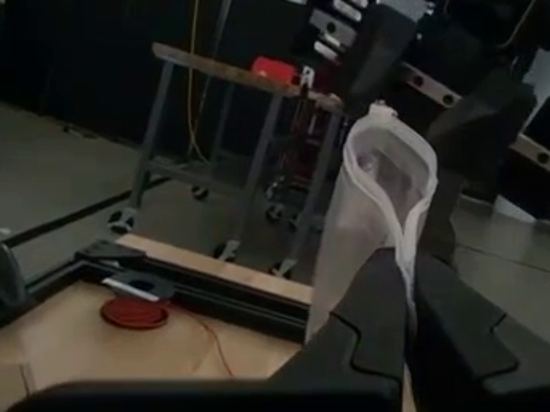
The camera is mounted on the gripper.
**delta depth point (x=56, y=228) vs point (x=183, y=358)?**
2.14 m

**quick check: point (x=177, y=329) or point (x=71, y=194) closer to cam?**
point (x=177, y=329)

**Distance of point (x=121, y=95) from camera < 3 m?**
no

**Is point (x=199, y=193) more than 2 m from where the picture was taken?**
yes

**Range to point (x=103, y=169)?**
3.86 m

